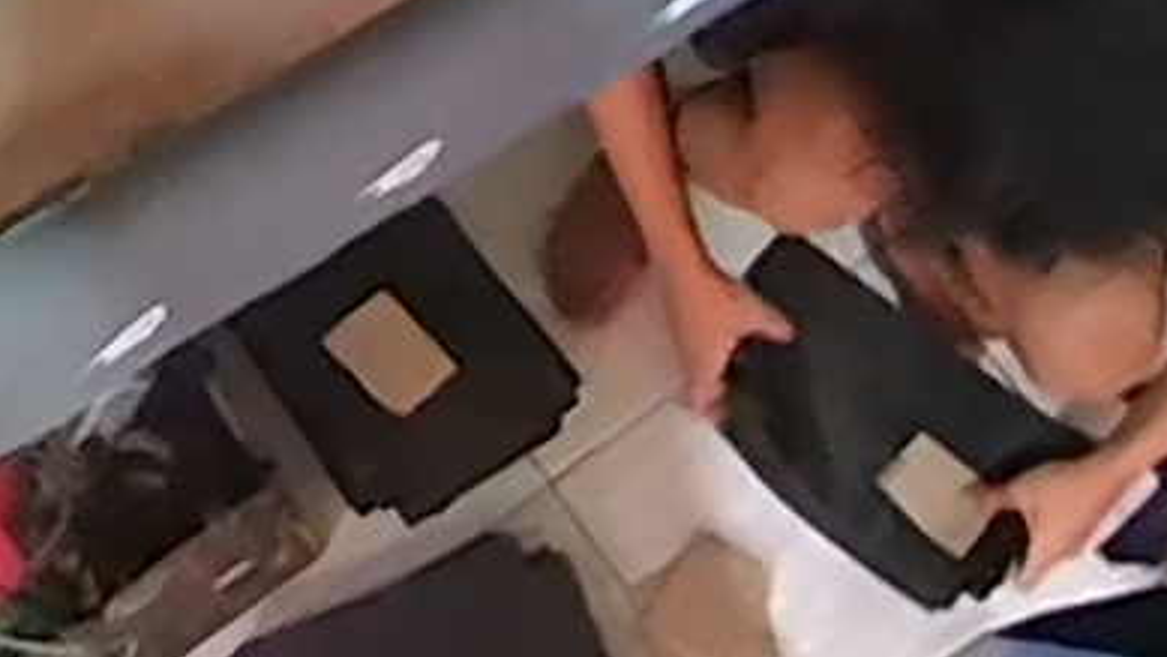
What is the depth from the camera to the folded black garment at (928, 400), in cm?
148.7
